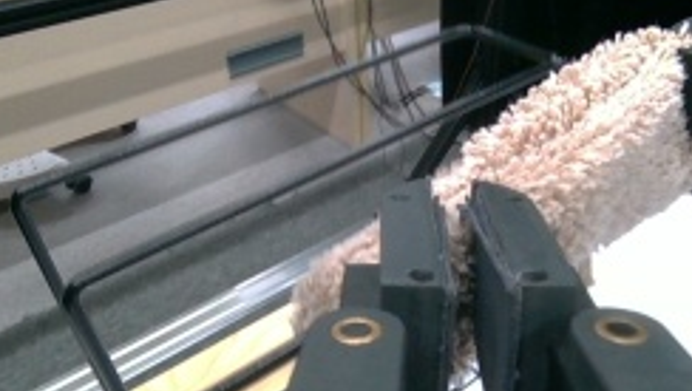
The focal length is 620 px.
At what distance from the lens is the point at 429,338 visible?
7.8 centimetres

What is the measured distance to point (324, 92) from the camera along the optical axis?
1.888m

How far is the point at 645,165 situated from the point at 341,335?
11.0cm

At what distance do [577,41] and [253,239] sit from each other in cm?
95.4

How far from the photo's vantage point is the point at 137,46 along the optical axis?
133.9 cm

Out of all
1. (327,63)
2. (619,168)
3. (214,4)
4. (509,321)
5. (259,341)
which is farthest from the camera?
(327,63)

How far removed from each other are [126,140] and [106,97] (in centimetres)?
63.8

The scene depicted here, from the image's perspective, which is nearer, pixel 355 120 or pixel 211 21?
pixel 211 21

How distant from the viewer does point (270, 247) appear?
4.989ft

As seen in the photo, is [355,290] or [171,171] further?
[171,171]

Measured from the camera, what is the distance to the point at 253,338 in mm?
507

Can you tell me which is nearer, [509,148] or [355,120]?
[509,148]

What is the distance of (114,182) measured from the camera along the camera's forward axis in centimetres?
178.3

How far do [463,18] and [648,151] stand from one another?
1.387 metres

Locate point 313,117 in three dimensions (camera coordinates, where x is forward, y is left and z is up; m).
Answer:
(2.006, 0.102, 0.251)

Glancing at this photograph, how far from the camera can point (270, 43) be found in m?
1.529

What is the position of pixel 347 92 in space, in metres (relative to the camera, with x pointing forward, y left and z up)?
(1.810, -0.007, 0.302)

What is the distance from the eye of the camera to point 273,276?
1.448 m

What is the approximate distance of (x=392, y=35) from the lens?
1.731 meters

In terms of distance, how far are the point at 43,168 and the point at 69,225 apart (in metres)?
0.171

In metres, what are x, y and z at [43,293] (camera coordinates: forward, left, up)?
(1.433, 0.680, -0.222)

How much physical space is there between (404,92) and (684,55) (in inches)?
71.93

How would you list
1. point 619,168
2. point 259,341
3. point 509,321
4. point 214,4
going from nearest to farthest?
1. point 509,321
2. point 619,168
3. point 259,341
4. point 214,4
